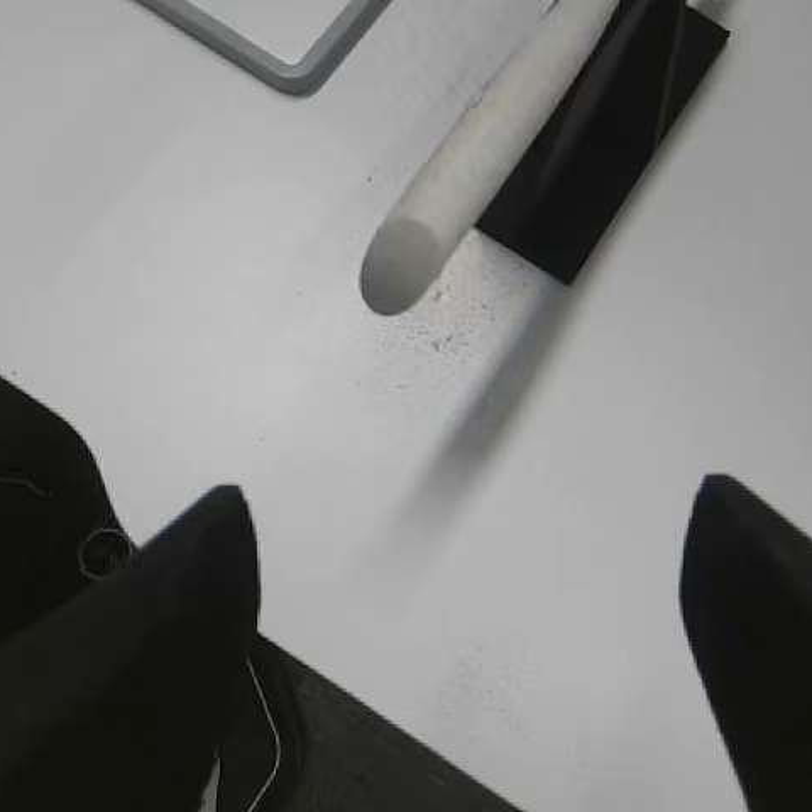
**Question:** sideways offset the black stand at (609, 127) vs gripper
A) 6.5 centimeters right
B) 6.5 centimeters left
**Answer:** A

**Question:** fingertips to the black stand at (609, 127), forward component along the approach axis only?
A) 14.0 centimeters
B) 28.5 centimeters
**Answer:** B

